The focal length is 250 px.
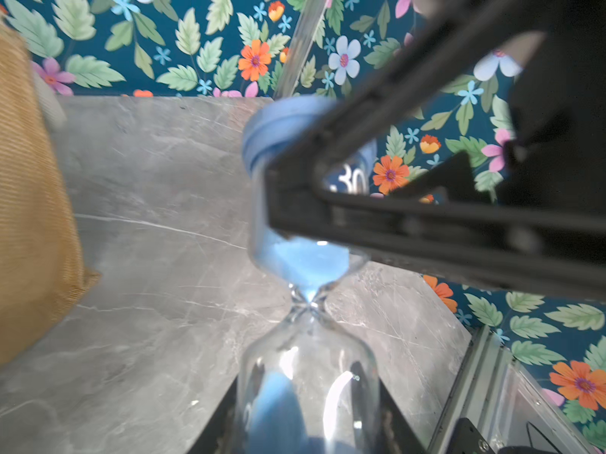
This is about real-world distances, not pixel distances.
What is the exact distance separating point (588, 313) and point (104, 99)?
87.9 cm

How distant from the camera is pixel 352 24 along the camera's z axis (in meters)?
0.520

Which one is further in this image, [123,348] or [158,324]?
[158,324]

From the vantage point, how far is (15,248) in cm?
21.2

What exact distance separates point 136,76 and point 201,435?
58.2 cm

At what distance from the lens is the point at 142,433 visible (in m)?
0.237

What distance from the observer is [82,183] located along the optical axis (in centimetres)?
34.4

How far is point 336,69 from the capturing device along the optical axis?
1.895 ft

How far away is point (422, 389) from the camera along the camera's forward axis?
14.96 inches

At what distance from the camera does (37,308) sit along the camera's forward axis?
25.1 cm

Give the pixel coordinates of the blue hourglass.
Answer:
[306, 260]

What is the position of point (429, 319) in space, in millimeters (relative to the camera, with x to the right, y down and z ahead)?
(240, 164, 470)

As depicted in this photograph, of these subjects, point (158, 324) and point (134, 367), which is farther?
point (158, 324)

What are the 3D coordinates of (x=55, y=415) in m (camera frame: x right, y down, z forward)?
(-0.209, 0.151, 0.222)

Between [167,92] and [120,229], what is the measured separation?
324 millimetres

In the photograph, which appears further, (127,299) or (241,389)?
(127,299)

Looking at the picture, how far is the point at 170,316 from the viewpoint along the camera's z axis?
300mm

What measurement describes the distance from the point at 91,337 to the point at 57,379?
0.122 ft
